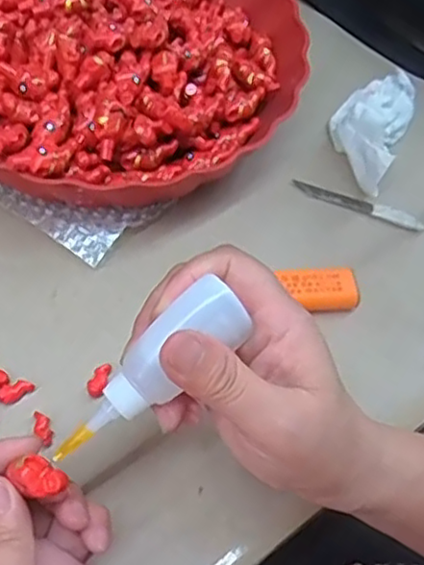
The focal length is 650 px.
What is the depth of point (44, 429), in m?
0.32
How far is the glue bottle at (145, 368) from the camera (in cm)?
25.1
